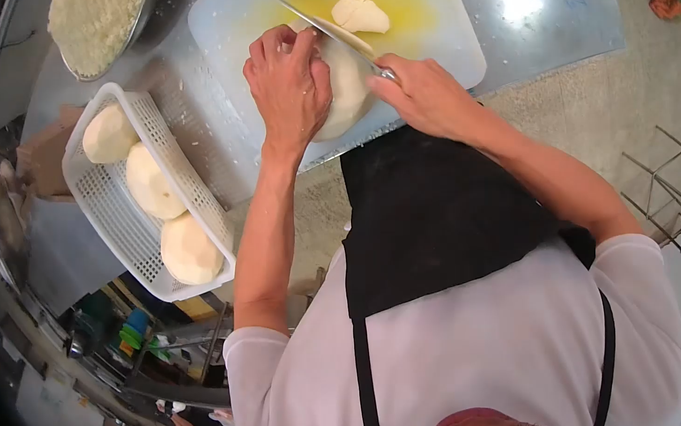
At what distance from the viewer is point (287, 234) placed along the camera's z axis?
0.367 meters

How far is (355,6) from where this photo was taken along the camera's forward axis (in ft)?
1.071

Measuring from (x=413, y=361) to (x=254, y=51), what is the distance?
1.086 ft

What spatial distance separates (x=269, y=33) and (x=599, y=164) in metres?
1.957

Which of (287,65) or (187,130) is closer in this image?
(287,65)

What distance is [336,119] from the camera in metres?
0.339

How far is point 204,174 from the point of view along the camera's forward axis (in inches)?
21.56

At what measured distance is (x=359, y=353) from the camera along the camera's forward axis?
184mm

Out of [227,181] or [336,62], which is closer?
[336,62]

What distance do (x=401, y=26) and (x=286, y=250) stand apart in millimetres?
351

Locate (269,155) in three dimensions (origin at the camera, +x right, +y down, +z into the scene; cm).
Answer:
(-8.4, -6.5, 32.3)

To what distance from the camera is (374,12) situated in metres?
0.329

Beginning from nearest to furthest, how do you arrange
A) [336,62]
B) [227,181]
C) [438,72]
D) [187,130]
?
[438,72], [336,62], [187,130], [227,181]

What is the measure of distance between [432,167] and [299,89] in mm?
194

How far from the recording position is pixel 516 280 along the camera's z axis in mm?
172

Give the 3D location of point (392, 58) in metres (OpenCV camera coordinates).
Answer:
(0.052, -0.170, 0.279)

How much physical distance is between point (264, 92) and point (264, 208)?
0.132m

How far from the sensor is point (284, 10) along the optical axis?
32.0 cm

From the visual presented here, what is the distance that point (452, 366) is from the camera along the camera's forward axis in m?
0.150

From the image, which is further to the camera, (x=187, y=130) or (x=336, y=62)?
(x=187, y=130)

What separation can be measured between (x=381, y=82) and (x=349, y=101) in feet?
0.174

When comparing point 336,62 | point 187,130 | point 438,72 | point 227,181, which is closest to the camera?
point 438,72

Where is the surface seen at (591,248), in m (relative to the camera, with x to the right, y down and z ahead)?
(0.198, 0.035, 0.164)
